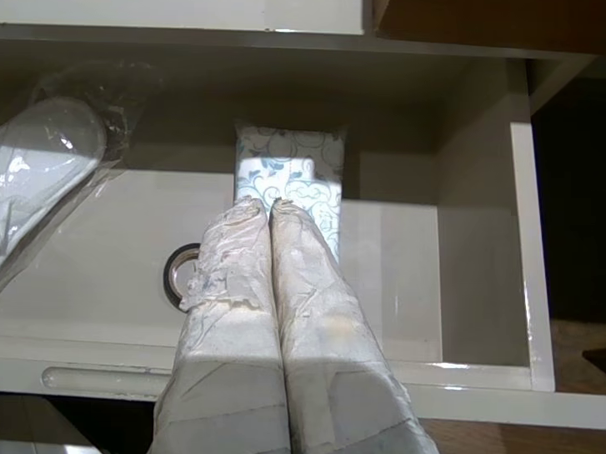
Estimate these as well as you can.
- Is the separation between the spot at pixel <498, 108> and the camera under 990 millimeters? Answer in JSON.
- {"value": true}
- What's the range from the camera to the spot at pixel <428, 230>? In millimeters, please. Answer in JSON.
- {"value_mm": 550}
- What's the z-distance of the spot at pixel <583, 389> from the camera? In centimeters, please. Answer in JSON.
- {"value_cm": 94.6}
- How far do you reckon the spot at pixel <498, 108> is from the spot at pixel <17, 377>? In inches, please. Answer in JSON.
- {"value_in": 15.6}
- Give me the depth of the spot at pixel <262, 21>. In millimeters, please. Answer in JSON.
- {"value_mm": 357}
